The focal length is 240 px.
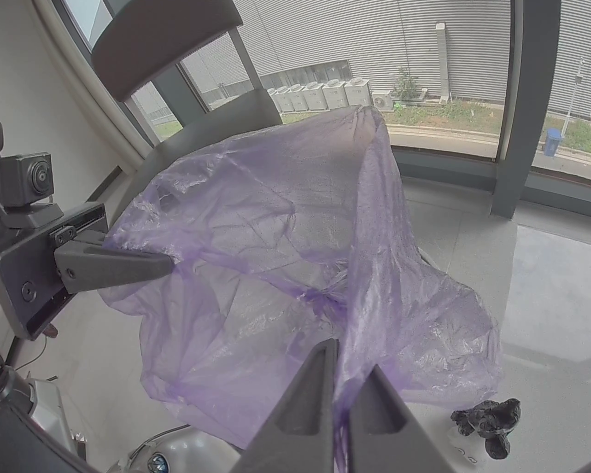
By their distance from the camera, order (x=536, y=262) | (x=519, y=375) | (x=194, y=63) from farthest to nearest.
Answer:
(x=194, y=63)
(x=536, y=262)
(x=519, y=375)

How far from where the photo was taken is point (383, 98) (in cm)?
64.5

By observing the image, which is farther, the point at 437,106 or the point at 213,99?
the point at 213,99

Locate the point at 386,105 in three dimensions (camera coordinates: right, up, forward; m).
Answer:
(0.279, 0.419, 0.657)

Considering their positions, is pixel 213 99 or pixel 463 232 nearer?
pixel 463 232

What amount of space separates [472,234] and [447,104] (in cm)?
37.8

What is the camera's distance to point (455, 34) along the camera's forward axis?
0.368 m

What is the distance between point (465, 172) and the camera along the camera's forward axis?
0.582 m

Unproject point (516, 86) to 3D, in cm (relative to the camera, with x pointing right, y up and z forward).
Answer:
(42.1, 29.3, 28.7)

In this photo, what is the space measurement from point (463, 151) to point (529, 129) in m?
0.307

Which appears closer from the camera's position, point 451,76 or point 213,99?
point 451,76

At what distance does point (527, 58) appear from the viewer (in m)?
0.218

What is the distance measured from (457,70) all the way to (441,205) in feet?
1.275

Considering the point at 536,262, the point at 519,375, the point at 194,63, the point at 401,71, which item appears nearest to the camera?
the point at 519,375

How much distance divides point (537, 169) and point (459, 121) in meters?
0.281

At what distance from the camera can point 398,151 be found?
2.443 feet

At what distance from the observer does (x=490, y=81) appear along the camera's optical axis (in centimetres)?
39.6

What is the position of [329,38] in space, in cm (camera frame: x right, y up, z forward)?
(8.0, 59.5, 57.8)

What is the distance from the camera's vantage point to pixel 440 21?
1.199 feet

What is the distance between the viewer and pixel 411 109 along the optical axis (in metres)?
0.616

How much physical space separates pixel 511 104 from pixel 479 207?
0.307 m

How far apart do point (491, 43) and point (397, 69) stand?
0.878 feet

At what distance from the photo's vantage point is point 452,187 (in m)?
0.640
